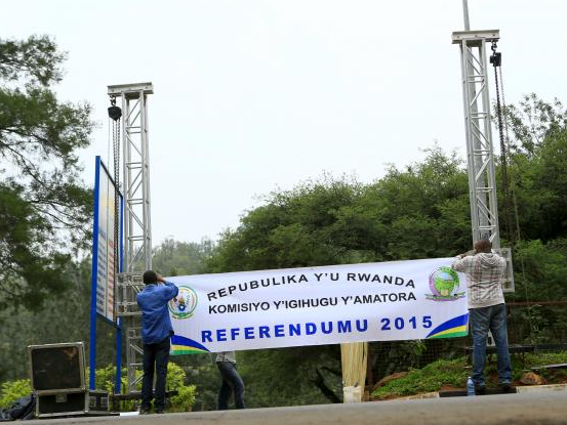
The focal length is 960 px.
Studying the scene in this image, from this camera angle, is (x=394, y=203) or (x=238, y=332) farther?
(x=394, y=203)

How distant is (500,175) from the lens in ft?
94.0

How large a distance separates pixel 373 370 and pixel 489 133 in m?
6.94

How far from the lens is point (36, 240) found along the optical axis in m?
25.8

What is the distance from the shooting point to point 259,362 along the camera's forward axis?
30.2m

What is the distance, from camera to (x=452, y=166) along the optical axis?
33.5 metres

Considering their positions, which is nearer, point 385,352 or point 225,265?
point 385,352

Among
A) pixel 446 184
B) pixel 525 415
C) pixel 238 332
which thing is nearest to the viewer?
pixel 525 415

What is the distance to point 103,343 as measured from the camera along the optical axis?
53.1 m

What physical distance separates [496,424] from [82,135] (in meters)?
25.2

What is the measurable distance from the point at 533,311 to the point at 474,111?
4.32m

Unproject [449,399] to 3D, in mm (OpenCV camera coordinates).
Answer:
(1056, 1193, 6089)

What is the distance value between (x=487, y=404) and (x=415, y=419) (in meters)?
1.28

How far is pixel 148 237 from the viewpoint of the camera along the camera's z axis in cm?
1513

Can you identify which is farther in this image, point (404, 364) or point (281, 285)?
point (404, 364)

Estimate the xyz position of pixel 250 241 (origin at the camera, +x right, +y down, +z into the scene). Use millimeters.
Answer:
(-1069, 936, 31253)

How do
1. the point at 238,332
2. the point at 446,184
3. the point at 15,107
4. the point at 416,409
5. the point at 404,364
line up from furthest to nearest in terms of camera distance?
the point at 446,184 > the point at 15,107 > the point at 404,364 > the point at 238,332 > the point at 416,409

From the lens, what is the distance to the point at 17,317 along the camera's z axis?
207ft

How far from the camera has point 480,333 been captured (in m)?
10.4

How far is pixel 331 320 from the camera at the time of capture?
13.9m

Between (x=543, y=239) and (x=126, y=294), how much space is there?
18.5 m

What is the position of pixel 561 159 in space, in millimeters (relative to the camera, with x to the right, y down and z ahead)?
(8707, -1671, 30021)

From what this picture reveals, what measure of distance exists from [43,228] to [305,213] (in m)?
8.26
